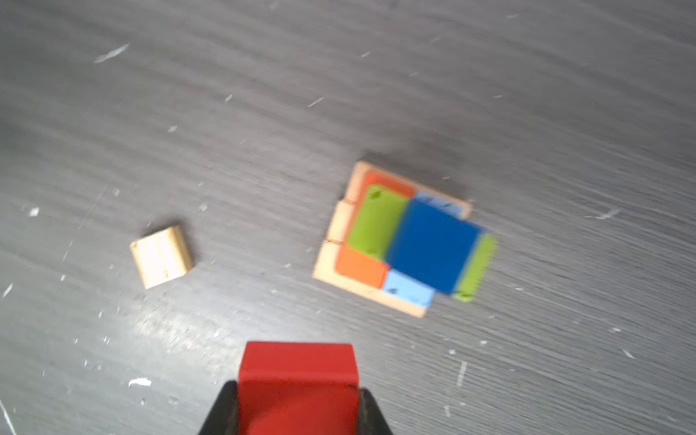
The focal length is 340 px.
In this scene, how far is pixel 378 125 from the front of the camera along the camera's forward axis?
219 mm

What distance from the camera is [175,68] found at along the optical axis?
0.683ft

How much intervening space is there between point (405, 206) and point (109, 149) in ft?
0.658

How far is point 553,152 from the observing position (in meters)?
0.227

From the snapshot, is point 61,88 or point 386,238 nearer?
point 386,238

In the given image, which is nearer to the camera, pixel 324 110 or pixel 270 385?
pixel 270 385

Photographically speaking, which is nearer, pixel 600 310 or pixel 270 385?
pixel 270 385

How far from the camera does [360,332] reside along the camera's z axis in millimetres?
233

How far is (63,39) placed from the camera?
0.664 ft

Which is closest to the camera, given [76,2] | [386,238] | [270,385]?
[270,385]

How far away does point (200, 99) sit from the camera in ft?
0.693

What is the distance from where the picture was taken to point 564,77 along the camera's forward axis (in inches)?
8.76

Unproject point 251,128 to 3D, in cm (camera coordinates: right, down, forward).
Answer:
(-6.5, -5.5, 21.5)

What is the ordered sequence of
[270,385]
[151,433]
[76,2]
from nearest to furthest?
[270,385] < [76,2] < [151,433]

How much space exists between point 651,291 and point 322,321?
212 millimetres

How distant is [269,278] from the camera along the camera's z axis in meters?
0.226

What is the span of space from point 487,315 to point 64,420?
31.2 cm

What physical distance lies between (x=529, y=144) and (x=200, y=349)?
25.4 centimetres

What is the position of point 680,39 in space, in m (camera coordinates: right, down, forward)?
(0.197, -0.100, 0.224)

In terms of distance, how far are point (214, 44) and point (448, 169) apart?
0.556 feet

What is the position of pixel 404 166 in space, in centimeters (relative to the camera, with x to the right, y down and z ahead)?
(3.5, -3.1, 22.3)

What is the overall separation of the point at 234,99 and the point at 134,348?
17.9cm

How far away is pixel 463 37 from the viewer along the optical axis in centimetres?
21.6
